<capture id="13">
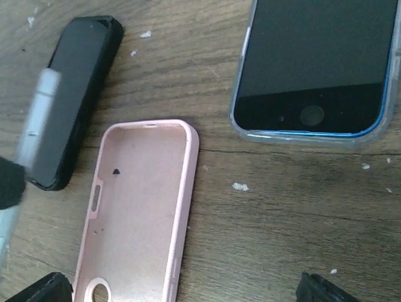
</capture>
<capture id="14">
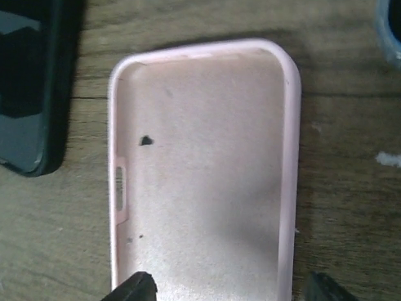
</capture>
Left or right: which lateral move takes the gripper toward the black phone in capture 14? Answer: left
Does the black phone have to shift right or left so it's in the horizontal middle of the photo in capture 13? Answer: right
